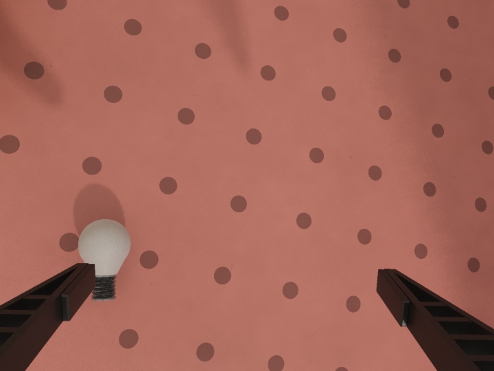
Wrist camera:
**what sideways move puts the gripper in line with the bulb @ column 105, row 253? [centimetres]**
left: 6.2 cm

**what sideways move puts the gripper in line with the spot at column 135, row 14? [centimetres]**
left: 5.8 cm

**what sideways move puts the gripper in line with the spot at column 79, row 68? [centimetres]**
left: 8.5 cm

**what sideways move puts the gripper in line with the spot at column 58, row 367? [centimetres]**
left: 8.8 cm

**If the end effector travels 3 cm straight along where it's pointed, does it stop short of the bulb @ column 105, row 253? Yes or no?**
yes

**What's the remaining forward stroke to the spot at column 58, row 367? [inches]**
1.9 in

